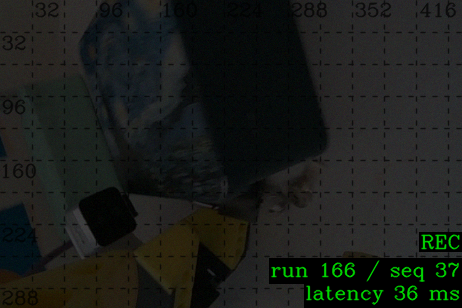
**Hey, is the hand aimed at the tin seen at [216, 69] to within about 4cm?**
yes

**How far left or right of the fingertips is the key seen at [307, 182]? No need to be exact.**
4cm right, roughly.

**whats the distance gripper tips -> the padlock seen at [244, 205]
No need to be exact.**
Close to 17cm.

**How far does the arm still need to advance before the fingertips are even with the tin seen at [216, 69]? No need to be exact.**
About 10cm, forward only.

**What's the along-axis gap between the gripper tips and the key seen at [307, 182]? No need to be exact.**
The key seen at [307, 182] is 13cm ahead.

